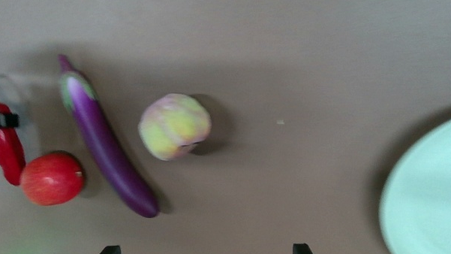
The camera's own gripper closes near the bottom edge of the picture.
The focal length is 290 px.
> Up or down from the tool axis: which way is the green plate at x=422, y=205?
down
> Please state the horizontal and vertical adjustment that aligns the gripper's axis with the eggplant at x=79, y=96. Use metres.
left 0.173, up 0.096
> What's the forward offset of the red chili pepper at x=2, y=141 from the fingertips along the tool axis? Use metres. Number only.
0.251
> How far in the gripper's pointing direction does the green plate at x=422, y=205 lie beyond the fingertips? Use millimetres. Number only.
144
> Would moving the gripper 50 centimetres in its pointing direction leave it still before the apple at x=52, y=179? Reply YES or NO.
NO
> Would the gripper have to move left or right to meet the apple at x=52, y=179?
left
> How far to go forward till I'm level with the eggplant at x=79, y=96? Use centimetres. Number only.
21.3
